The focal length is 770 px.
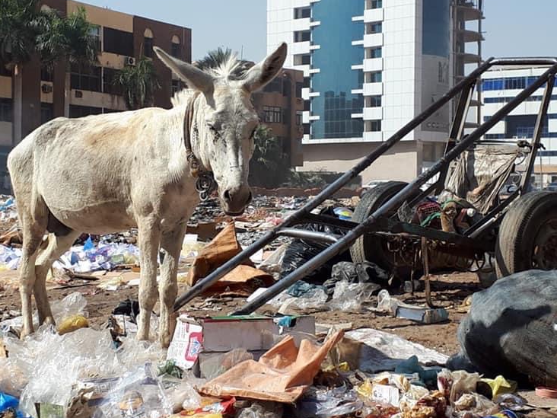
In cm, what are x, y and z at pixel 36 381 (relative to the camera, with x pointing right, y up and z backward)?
(-141, -100, -450)

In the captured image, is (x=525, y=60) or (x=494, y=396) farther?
(x=525, y=60)

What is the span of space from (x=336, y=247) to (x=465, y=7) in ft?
244

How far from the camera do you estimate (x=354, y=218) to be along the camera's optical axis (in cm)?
855

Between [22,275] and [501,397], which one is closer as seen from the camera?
[501,397]

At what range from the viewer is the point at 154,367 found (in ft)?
16.3

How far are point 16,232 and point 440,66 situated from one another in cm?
6444

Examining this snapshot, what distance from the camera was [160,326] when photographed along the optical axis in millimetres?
5500

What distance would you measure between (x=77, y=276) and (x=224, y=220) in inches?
354

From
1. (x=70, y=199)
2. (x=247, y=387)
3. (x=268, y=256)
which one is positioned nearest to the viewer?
(x=247, y=387)

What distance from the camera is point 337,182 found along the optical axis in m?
6.48

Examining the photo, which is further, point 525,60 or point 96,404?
point 525,60

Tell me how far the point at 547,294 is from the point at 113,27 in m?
47.6

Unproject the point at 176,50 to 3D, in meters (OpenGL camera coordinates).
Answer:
(-6.97, 10.79, -52.23)

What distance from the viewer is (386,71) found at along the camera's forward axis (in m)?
72.6

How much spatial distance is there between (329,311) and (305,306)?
258 mm

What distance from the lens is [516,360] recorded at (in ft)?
16.3

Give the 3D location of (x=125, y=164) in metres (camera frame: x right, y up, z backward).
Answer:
(-1.11, 0.32, -5.57)

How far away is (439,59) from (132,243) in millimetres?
62720

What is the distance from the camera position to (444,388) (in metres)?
4.64

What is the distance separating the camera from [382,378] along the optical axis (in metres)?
4.85

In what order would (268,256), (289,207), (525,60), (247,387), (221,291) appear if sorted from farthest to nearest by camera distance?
(289,207)
(268,256)
(221,291)
(525,60)
(247,387)

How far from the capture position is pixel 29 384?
443 centimetres
